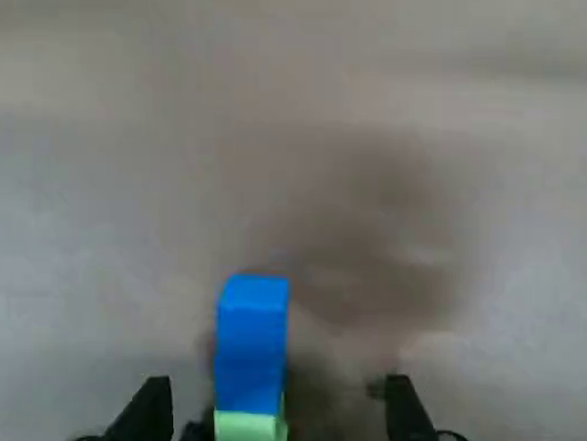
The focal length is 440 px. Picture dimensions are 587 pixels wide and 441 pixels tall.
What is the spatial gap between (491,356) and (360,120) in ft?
0.29

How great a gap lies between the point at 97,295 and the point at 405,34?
5.10 inches

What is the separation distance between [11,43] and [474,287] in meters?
0.16

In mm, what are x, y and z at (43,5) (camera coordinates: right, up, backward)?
(-71, 62, -129)

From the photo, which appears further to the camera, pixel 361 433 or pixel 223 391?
pixel 361 433

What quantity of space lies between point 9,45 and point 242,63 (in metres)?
0.07

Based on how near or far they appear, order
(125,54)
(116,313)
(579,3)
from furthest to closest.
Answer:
(116,313) → (125,54) → (579,3)

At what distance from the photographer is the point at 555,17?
11.1 centimetres

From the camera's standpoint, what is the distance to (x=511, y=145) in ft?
0.40

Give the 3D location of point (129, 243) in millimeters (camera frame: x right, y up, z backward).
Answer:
(-54, -8, -147)

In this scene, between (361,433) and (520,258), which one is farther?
(361,433)

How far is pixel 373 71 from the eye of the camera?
0.12 metres

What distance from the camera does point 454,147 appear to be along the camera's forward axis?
12.4 cm

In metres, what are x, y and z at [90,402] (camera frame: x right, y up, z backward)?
(-0.078, -0.070, -0.170)

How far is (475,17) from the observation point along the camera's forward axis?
0.372ft

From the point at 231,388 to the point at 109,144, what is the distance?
83 millimetres

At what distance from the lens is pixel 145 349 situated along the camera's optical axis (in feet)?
0.52

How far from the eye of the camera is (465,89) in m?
0.12

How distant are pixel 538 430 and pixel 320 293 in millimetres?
89

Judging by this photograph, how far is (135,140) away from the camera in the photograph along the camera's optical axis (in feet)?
0.45

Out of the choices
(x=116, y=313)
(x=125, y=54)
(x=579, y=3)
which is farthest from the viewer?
(x=116, y=313)

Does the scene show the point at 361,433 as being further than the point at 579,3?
Yes

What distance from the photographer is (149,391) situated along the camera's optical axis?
0.13 metres
